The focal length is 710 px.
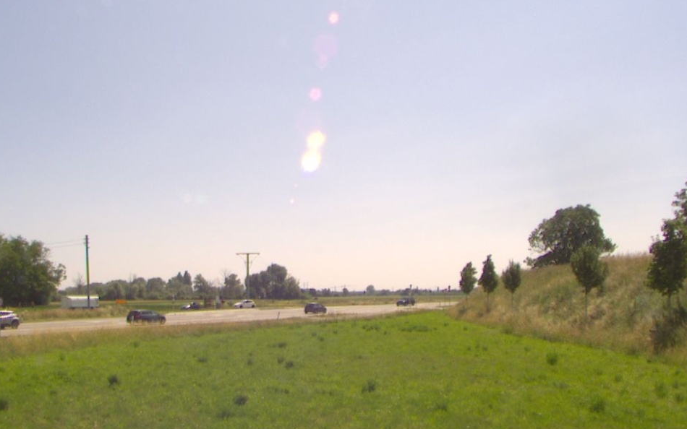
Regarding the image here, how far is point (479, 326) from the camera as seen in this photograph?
70486 mm

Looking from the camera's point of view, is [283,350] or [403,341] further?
[403,341]

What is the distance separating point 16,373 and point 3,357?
7012 mm

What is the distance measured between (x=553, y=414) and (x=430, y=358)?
17484 millimetres

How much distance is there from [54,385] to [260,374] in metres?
8.83

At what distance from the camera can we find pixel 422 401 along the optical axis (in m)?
22.1

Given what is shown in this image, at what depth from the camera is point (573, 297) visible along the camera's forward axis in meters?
60.3

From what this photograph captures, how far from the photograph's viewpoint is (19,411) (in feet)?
66.4

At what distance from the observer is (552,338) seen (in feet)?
161

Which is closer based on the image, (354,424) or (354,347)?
(354,424)

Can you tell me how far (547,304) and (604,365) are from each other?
94.0 ft

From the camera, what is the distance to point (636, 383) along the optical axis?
28.2 m

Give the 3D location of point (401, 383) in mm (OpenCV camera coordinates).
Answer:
(2186, 6198, 26856)

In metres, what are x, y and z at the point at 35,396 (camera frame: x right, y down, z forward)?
(-10.60, 5.97, 22.87)

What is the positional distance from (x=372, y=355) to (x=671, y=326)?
15.2 metres

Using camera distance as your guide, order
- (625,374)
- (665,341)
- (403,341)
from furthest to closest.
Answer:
(403,341) → (665,341) → (625,374)

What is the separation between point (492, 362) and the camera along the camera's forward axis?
117 ft

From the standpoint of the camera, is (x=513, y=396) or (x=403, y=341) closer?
(x=513, y=396)

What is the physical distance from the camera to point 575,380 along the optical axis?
2856 centimetres

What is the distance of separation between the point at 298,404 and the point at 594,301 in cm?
3711

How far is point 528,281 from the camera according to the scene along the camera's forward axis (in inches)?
3114

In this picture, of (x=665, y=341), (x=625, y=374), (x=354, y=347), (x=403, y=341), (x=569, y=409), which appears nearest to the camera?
(x=569, y=409)

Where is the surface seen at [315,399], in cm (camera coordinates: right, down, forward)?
(-90, 581, 2273)
